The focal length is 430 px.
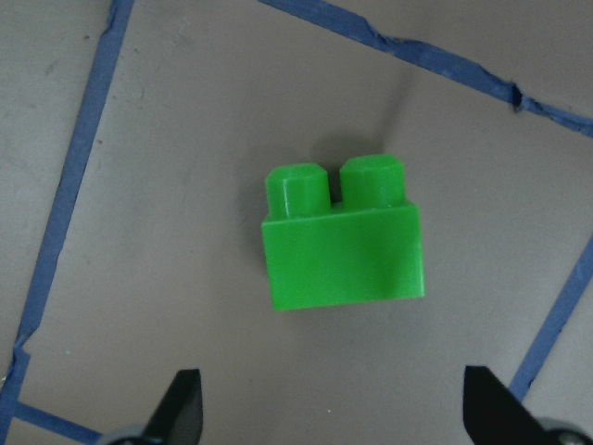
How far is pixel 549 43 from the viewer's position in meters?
0.180

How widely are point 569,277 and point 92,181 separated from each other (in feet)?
0.743

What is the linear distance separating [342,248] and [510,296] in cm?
9.2

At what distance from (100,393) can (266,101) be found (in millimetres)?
170

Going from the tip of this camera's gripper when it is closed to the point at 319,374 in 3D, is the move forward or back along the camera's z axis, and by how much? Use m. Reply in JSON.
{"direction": "forward", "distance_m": 0.053}

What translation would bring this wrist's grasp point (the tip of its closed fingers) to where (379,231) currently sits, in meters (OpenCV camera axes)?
(0.019, -0.055, 0.006)

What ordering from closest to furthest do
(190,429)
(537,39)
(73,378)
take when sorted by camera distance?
(190,429) → (537,39) → (73,378)

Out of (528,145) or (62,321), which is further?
(62,321)

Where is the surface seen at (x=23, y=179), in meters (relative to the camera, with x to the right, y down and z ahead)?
(-0.129, -0.021, 0.202)

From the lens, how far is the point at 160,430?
111mm

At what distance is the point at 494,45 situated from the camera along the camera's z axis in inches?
7.12

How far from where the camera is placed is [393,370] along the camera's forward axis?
0.694 ft

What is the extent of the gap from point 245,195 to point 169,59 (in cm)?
6.8

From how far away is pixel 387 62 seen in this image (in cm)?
18.4

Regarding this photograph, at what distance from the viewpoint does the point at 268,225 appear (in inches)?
6.67

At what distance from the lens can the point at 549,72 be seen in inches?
7.16

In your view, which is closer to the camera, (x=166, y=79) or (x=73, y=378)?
(x=166, y=79)

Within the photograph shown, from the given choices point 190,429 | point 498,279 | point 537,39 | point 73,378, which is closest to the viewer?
point 190,429

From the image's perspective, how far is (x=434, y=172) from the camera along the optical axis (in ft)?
0.631

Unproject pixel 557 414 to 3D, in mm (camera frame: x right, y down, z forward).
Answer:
(130, 95, 213)

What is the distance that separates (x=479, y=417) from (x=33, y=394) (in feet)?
0.713

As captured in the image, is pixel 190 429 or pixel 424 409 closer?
pixel 190 429

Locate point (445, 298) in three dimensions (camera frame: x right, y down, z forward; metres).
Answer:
(0.070, 0.035, 0.203)

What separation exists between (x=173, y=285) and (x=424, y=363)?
12.8cm

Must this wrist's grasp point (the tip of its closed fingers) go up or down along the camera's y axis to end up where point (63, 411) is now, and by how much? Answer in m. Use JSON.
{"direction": "down", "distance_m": 0.041}

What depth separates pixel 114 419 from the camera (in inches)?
8.86

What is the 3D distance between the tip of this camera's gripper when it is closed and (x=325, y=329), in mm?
49
